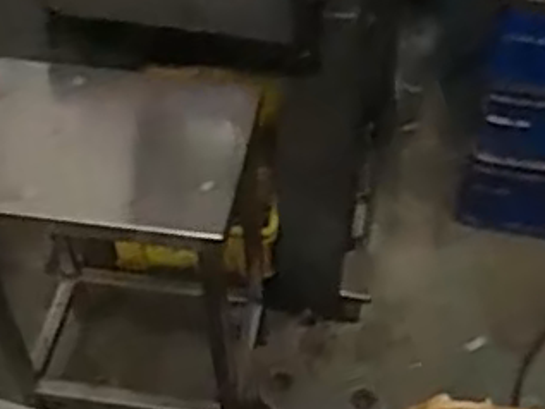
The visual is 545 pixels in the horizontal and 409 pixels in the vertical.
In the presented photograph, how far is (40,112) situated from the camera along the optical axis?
3.727 feet

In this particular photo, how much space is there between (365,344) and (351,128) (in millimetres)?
365

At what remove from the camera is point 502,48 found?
4.459 ft

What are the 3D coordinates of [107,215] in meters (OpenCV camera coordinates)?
(-0.173, 0.011, 1.069)

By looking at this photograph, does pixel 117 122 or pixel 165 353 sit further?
pixel 165 353

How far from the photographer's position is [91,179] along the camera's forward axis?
3.584 ft

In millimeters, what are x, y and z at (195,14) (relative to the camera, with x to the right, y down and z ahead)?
(-92, -226, 1180)

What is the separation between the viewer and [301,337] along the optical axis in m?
1.60

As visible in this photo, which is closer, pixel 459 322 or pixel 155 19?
pixel 155 19

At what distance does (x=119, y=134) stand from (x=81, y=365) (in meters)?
0.59

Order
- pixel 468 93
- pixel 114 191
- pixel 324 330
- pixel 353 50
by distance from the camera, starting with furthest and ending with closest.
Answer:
pixel 468 93, pixel 324 330, pixel 353 50, pixel 114 191

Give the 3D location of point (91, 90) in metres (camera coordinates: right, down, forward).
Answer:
(-0.209, -0.133, 1.168)

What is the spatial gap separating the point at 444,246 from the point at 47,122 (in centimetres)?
73.8

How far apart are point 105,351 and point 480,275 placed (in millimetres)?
607

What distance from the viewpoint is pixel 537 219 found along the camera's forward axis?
5.218 ft

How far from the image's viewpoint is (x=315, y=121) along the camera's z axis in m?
1.47

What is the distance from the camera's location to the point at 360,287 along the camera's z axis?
1442mm

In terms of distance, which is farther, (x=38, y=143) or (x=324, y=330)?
(x=324, y=330)

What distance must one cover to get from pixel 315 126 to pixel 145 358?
18.36 inches

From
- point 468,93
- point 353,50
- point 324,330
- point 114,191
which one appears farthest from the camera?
point 468,93

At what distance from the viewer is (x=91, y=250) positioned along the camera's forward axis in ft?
4.98

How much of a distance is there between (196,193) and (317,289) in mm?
520

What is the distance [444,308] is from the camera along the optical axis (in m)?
1.61
